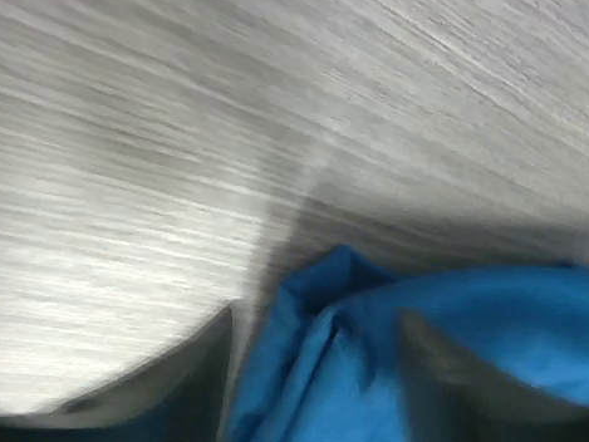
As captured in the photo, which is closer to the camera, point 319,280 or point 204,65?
point 204,65

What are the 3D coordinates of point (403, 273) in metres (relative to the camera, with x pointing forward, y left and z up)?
(0.223, -0.050, -0.024)

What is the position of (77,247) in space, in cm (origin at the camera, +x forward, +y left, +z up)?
(17.0, 7.3, -0.9)

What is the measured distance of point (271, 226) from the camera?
0.188 m

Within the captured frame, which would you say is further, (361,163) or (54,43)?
(361,163)

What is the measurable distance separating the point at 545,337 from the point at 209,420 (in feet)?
0.510

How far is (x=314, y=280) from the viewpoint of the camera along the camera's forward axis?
0.658ft

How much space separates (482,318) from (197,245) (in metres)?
0.113

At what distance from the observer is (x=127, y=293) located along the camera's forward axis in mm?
186

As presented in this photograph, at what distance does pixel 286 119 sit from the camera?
0.542ft

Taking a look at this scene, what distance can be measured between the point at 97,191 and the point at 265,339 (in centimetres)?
8.9

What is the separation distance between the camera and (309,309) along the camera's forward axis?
198 millimetres

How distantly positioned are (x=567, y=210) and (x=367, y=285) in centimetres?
11.0

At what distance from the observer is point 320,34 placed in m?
0.153

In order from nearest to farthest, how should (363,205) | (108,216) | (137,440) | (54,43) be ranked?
(137,440) → (54,43) → (108,216) → (363,205)

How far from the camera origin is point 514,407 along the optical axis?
6.5 cm

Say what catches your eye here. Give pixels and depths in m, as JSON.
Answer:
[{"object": "blue t-shirt", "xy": [531, 322], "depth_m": 0.194}]

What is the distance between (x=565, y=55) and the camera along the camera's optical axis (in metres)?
0.181
